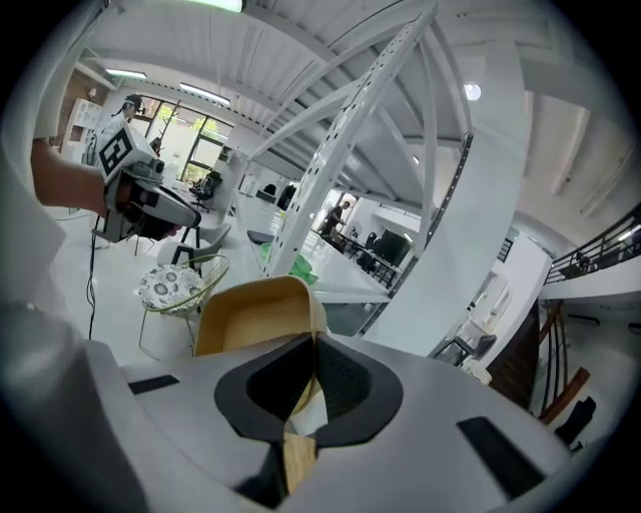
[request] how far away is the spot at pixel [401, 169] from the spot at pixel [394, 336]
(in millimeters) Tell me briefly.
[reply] Looks like 568 mm.
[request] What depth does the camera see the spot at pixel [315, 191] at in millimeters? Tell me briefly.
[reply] Somewhere near 201 mm.
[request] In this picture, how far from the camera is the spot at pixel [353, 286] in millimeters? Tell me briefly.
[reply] The camera is 534 mm from the spot at pixel [353, 286].
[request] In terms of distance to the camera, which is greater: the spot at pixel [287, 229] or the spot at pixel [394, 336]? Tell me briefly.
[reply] Looks like the spot at pixel [394, 336].
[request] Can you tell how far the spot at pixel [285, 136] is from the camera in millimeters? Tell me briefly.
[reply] Approximately 504 mm.
